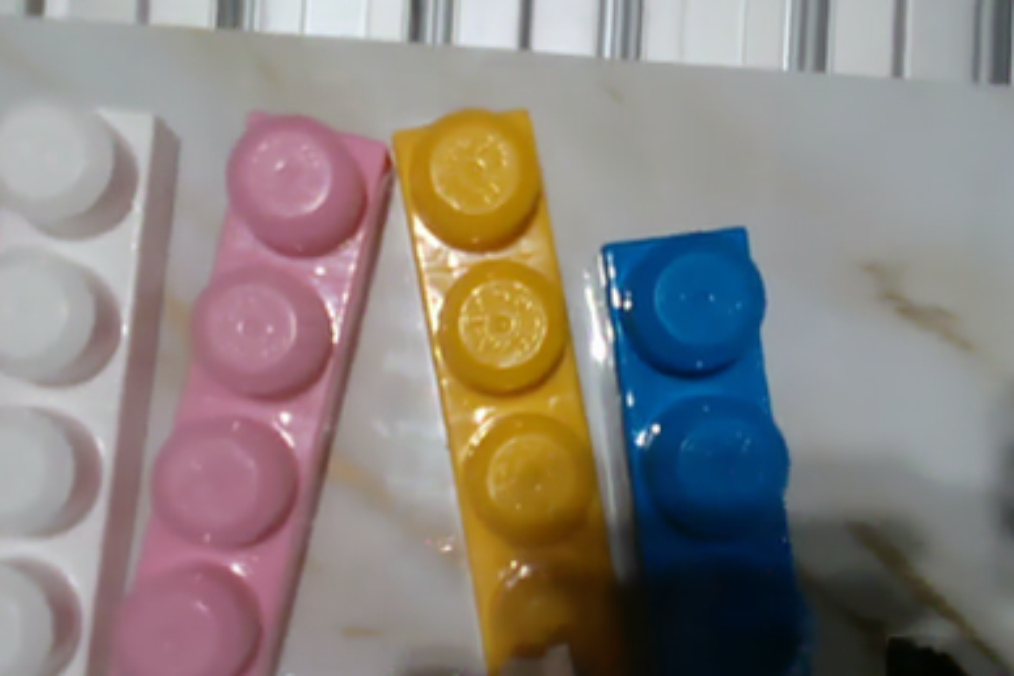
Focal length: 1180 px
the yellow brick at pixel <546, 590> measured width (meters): 0.03
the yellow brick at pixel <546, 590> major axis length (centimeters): 11
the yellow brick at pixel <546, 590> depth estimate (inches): 10
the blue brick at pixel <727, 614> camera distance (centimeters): 23
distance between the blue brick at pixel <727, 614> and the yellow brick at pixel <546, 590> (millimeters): 38
